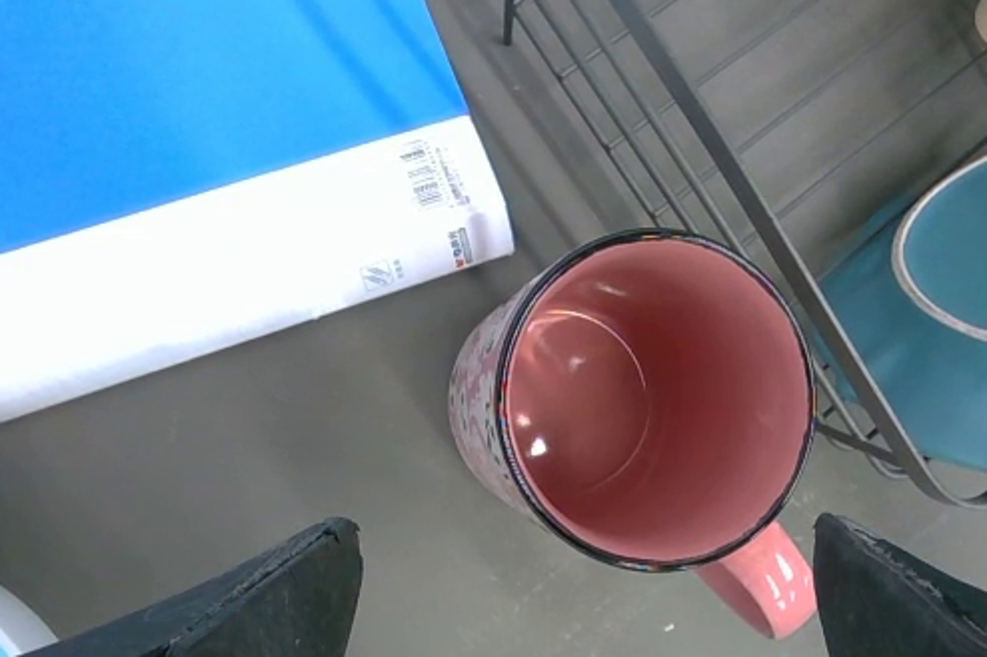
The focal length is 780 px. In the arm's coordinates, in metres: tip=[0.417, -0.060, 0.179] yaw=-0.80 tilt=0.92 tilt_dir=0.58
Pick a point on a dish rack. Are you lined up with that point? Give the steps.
Dish rack: pixel (698, 124)
Where the gripper would land if lowered vertically: (542, 518)
Gap right in the picture ≈ 0.046 m
Gap up in the picture ≈ 0.106 m
Picture right, in the arm's axes = (cos(yaw), sin(yaw)) = (cos(-0.80), sin(-0.80)) = (0.697, -0.717)
Picture up, in the arm's axes = (-sin(yaw), cos(yaw)) = (0.717, 0.697)
Move = gap right * picture right + gap up * picture up = 0.046 * (0.697, -0.717) + 0.106 * (0.717, 0.697) = (0.108, 0.041) m
New position = tip + move = (0.417, -0.060) + (0.108, 0.041) = (0.525, -0.019) m
Distance to move = sqrt(0.108^2 + 0.041^2) = 0.116 m
Lined up (within 0.02 m)? 0.116 >= 0.02, so no
